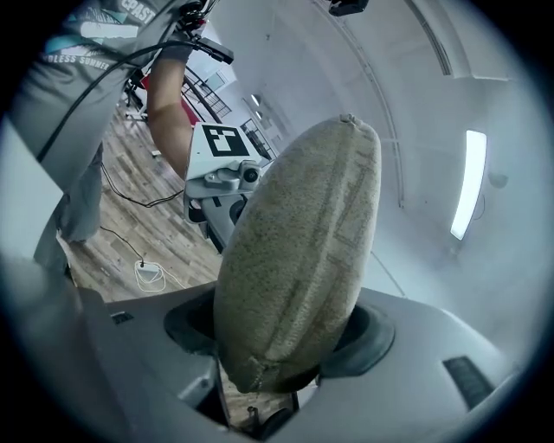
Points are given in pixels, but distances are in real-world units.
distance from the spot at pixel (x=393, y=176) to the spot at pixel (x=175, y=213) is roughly 424 cm
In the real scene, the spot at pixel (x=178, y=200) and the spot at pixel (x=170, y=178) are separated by 42 cm, point to point.
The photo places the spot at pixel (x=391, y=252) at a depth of 189 cm.
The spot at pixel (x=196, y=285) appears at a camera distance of 125 cm.
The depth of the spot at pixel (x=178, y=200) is 165 cm.
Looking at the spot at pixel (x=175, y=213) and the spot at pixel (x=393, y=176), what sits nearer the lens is the spot at pixel (x=175, y=213).
